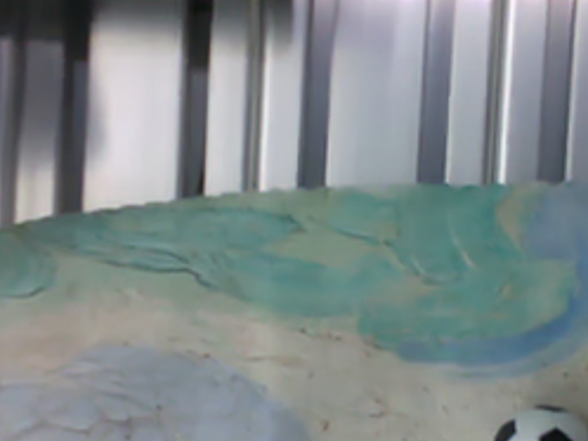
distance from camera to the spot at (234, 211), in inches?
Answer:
13.7 inches.
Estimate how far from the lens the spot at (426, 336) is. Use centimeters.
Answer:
34.3 centimeters.
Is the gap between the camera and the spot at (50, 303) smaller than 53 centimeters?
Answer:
Yes.
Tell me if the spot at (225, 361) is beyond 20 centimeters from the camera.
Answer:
Yes.
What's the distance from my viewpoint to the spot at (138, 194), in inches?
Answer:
14.1 inches.
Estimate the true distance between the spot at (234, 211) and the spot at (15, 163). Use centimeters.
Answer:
7.4 centimeters.
